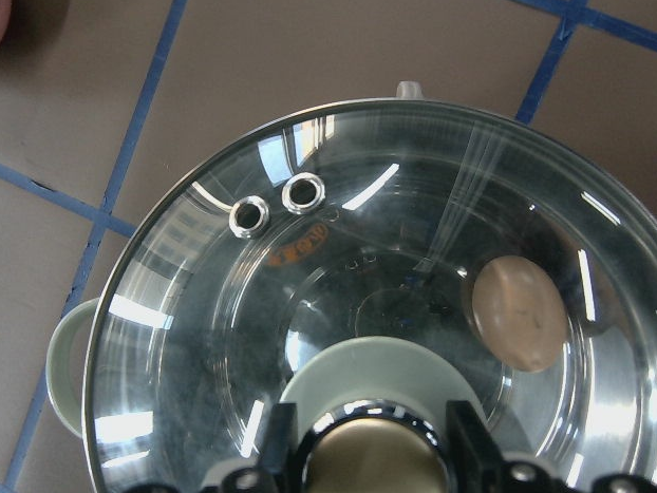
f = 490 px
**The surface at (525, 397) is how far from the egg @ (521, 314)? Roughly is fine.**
0.06 metres.

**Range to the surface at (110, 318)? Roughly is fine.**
0.20 metres.

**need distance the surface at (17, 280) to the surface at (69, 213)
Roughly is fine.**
0.07 metres.

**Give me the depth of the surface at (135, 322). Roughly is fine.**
0.21 metres.

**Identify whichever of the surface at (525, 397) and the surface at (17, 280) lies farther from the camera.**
The surface at (17, 280).

